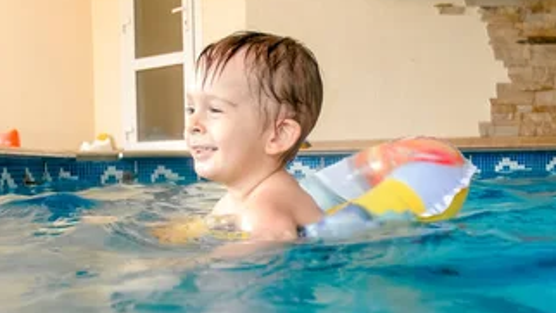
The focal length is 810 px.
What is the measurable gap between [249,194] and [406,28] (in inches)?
199

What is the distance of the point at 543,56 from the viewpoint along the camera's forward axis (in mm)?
7205

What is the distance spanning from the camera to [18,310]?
4.05 feet

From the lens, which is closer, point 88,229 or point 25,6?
point 88,229

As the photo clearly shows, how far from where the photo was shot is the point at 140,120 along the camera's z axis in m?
8.03

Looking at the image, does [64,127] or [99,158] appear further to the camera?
[64,127]

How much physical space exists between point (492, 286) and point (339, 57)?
18.6ft

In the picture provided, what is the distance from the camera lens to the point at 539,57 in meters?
7.21

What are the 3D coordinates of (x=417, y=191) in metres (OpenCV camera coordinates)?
(0.40, 0.10, 2.39)

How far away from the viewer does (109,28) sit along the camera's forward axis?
27.4 ft

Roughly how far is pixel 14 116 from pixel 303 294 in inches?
280

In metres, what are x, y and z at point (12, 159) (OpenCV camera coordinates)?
(-1.56, 0.02, 4.75)

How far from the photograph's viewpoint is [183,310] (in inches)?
48.4

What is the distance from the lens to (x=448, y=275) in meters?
1.56

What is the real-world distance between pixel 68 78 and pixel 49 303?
7.27 meters

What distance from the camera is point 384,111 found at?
705 centimetres

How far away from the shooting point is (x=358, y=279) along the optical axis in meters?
1.51

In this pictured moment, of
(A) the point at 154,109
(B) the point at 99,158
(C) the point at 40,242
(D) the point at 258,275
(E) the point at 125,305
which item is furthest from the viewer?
(A) the point at 154,109

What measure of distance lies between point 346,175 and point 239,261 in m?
1.22

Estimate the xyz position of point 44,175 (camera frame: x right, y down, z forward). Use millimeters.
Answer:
(-1584, 128, 5458)

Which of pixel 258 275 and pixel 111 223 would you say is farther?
pixel 111 223

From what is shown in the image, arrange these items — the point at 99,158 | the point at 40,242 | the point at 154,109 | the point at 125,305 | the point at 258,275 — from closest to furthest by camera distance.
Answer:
the point at 125,305
the point at 258,275
the point at 40,242
the point at 99,158
the point at 154,109

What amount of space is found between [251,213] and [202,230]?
6.6 inches
